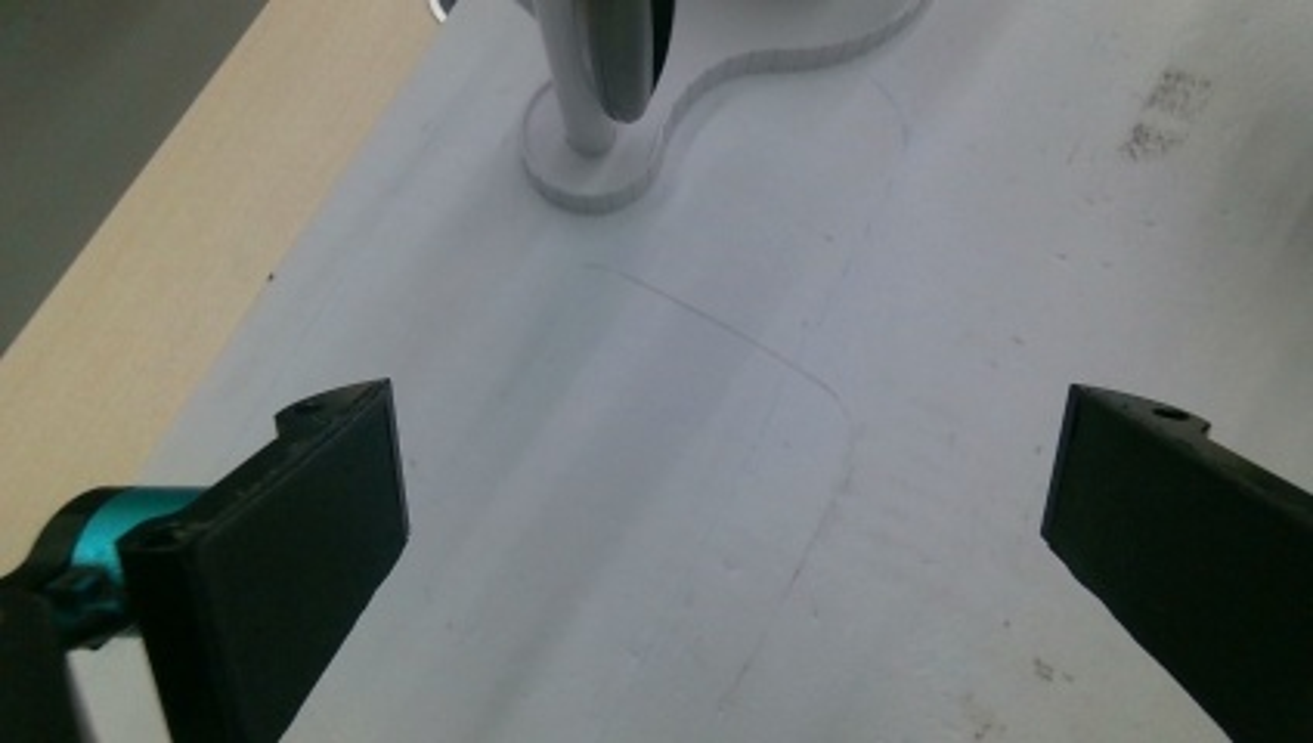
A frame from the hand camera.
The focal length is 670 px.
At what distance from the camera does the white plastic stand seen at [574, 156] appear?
269 millimeters.
